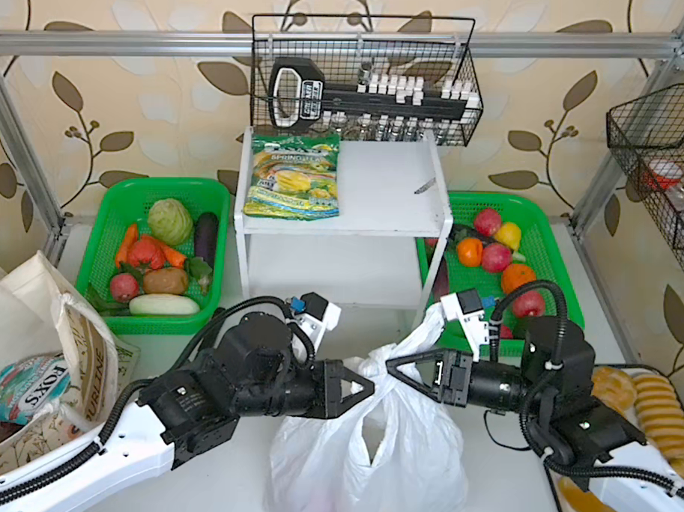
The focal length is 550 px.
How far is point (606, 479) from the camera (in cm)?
54.0
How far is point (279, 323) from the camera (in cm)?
57.0
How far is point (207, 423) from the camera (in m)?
0.527
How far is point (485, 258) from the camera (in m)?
1.093
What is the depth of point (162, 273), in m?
1.069
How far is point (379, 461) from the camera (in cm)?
69.1
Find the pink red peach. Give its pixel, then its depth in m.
(497, 257), 1.088 m
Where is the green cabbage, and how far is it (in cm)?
(170, 221), 110.4 cm
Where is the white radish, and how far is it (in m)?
(145, 305), 1.034 m
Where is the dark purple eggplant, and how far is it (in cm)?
(206, 245), 112.3 cm
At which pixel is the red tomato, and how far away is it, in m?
(147, 250), 1.085 m
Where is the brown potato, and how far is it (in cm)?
(157, 281), 104.5 cm
